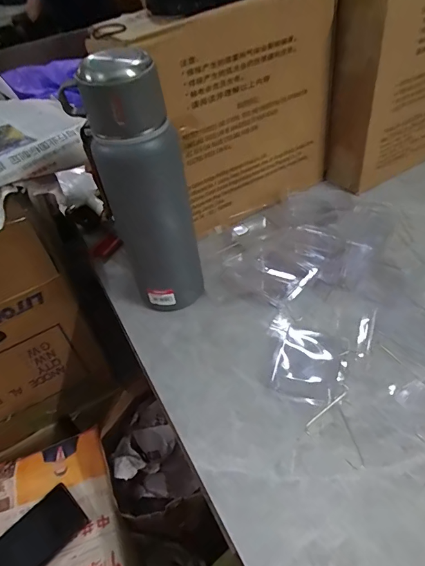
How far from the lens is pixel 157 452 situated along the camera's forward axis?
0.70 metres

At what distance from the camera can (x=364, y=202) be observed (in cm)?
58.2

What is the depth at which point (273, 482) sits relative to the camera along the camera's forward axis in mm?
345

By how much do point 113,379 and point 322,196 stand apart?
1.997 feet

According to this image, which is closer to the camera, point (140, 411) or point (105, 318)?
point (140, 411)

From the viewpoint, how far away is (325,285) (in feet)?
1.59

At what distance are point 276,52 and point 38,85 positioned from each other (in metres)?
0.62

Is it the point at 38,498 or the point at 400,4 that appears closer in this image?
the point at 400,4

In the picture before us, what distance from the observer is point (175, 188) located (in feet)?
1.34

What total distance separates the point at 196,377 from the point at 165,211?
179mm

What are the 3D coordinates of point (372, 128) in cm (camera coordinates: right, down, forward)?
(22.1, -21.4, 55.7)

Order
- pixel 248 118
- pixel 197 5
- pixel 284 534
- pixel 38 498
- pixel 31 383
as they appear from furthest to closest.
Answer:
pixel 31 383
pixel 38 498
pixel 248 118
pixel 197 5
pixel 284 534

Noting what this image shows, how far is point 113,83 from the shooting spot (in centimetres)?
32.3

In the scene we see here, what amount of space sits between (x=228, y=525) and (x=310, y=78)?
53.1cm

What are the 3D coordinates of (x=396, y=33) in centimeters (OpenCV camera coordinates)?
(22.0, -29.9, 48.2)

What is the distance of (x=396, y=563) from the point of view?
29.5cm

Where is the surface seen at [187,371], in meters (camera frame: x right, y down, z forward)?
(-0.027, 0.096, 0.437)

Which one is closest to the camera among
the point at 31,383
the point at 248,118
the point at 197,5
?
the point at 197,5

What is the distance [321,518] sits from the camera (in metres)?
0.32

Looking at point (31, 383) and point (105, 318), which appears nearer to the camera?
point (31, 383)

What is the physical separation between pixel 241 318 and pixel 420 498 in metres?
0.24

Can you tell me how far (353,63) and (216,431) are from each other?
1.606 feet

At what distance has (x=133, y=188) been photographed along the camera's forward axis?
40.0 centimetres
